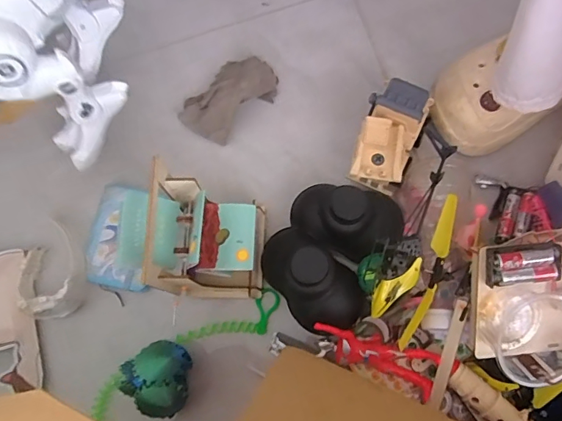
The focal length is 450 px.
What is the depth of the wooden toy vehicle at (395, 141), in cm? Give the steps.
Edges: (408, 82), (368, 186)
Real size ≈ 11.6 cm
Size in pixels = sqrt((408 - 368)^2 + (186 - 82)^2) = 111 px
Depth = focal length * real size / size in pixels = 450 * 11.6 / 111 = 47.0 cm
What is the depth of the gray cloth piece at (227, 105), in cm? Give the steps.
Edges: (193, 133), (269, 64)
Real size ≈ 11.3 cm
Size in pixels = sqrt((269 - 193)^2 + (133 - 64)^2) = 103 px
Depth = focal length * real size / size in pixels = 450 * 11.3 / 103 = 49.4 cm
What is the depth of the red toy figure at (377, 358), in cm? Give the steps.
Edges: (313, 330), (439, 364)
Real size ≈ 12.4 cm
Size in pixels = sqrt((439 - 313)^2 + (364 - 330)^2) = 131 px
Depth = focal length * real size / size in pixels = 450 * 12.4 / 131 = 42.6 cm
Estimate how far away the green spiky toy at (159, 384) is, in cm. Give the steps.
Edges: (159, 340), (159, 419)
Real size ≈ 7.6 cm
Size in pixels = 419 - 340 = 79 px
Depth = focal length * real size / size in pixels = 450 * 7.6 / 79 = 43.3 cm
